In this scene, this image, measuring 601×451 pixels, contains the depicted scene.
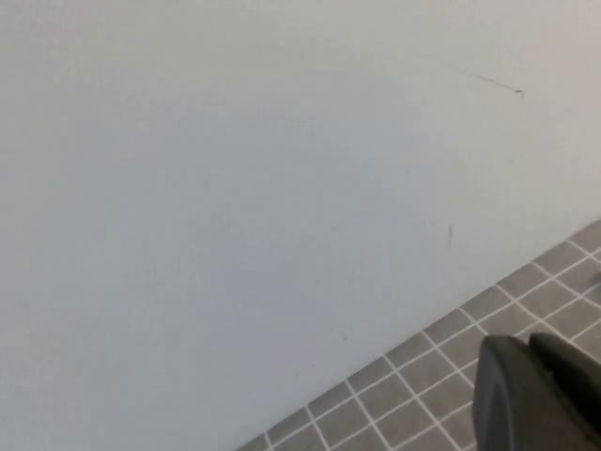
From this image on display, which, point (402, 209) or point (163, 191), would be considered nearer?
point (163, 191)

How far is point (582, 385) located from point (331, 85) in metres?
0.436

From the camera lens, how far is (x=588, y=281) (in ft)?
2.054

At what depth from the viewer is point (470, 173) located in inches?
23.61

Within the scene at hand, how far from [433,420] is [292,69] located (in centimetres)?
35.3

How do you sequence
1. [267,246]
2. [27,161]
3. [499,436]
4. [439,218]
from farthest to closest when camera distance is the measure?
[439,218] > [267,246] > [27,161] > [499,436]

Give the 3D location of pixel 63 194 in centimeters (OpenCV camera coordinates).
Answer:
(-18.1, -3.1, 44.3)

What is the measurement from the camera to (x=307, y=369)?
61.8 cm

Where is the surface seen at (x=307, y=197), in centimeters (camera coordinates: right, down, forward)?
(1.0, -3.3, 53.2)

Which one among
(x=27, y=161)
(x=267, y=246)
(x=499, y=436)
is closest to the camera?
(x=499, y=436)

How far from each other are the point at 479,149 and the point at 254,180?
0.246 metres

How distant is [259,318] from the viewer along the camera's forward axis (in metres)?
0.566

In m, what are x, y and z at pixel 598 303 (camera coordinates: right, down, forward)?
(0.314, 0.074, 0.595)

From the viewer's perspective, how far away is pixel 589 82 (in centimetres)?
61.3

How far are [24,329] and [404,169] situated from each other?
37.3 centimetres

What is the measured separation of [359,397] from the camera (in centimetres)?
61.3

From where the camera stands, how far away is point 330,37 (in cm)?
47.8

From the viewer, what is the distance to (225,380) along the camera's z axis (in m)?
0.579

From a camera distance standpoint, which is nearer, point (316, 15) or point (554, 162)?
point (316, 15)

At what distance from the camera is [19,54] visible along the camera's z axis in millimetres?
394

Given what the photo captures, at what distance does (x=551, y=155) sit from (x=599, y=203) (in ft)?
0.384

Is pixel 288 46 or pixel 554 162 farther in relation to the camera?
pixel 554 162

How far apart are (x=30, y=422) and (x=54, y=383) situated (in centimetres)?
4.4
